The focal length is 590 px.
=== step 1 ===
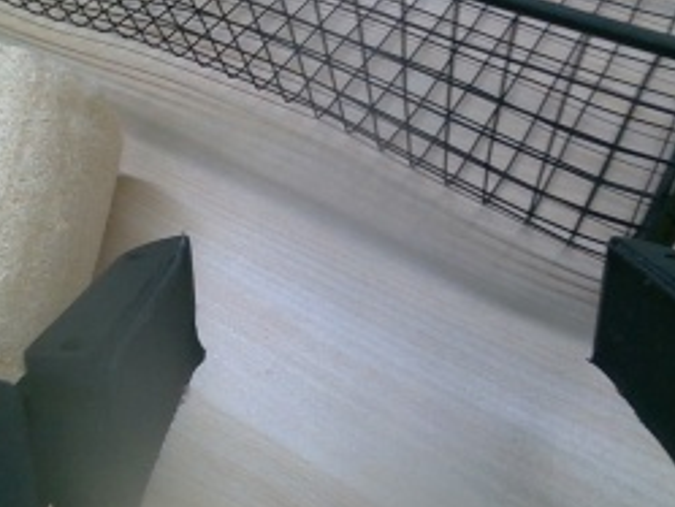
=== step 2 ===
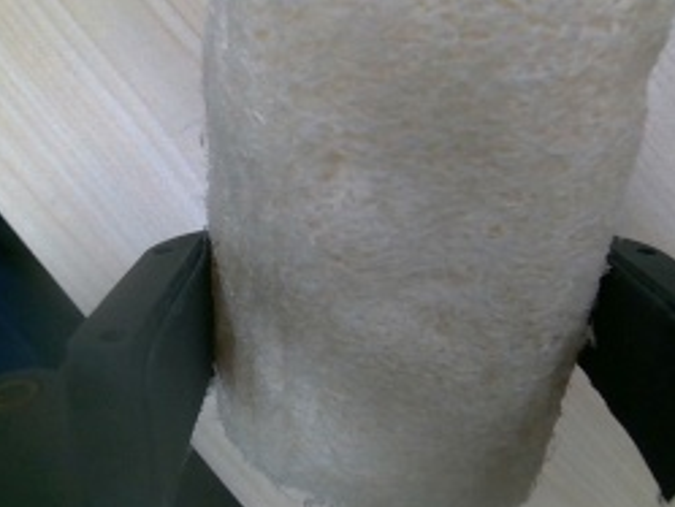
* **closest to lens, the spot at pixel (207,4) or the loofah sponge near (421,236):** loofah sponge near (421,236)
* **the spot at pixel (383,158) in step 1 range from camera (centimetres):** 19.2
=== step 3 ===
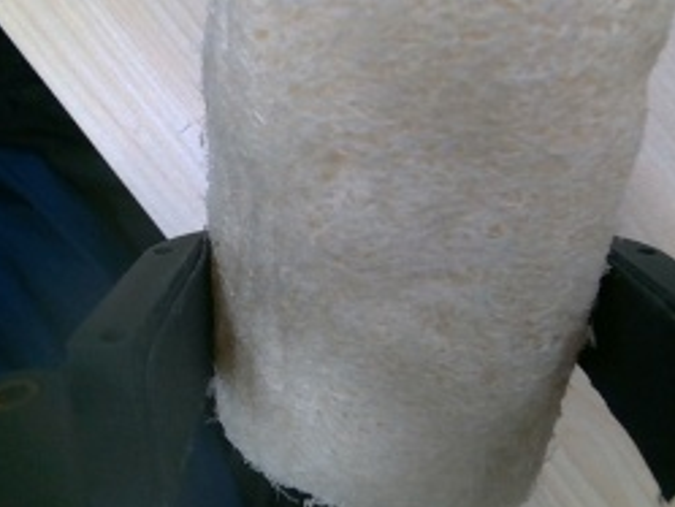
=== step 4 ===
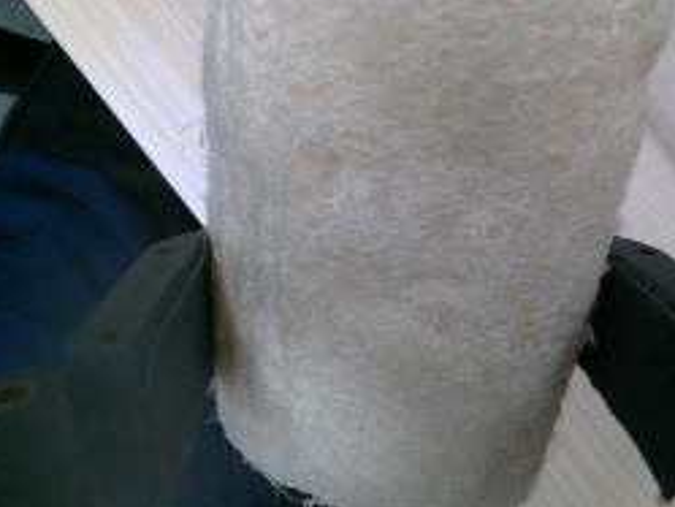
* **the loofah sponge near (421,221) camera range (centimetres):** 6.8
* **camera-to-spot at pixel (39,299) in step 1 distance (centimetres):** 14.1
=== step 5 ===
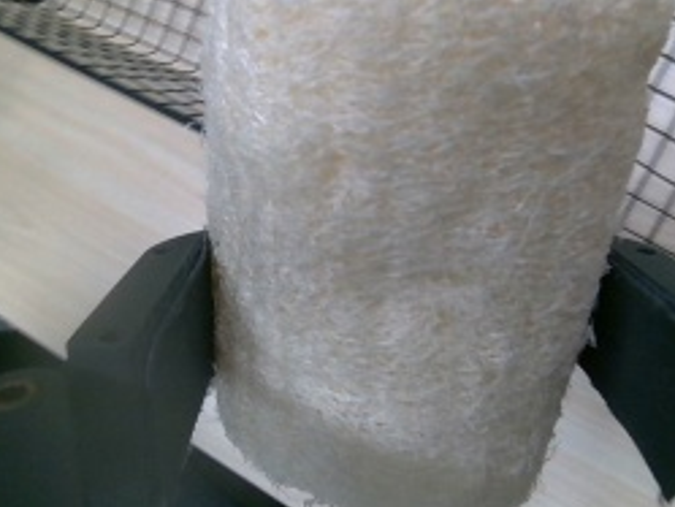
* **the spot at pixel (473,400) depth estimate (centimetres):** 7.9
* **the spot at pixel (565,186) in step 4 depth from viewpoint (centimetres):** 6.8
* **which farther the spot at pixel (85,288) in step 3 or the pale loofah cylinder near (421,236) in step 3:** spot at pixel (85,288) in step 3
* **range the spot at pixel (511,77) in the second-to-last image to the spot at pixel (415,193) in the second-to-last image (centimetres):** 1.6
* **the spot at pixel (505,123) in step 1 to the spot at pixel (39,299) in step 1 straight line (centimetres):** 14.6
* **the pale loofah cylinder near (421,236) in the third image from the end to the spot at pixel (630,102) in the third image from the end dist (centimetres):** 2.8
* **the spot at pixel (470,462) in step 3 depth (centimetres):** 8.4
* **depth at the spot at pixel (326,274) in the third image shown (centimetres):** 7.4
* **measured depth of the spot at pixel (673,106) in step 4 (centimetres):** 19.9
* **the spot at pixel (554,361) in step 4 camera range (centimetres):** 8.1
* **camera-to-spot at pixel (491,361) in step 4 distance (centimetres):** 7.7
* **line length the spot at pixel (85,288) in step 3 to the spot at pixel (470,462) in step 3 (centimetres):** 24.6
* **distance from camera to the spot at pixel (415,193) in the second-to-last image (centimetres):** 6.7
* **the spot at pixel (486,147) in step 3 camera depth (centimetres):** 6.5
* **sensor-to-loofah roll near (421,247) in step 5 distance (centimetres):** 7.0
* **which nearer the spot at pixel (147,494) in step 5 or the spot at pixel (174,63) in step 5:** spot at pixel (147,494) in step 5
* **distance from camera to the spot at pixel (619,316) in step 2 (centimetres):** 8.6
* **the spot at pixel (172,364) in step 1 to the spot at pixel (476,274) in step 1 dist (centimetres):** 10.2
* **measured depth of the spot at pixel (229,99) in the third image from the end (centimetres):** 7.0
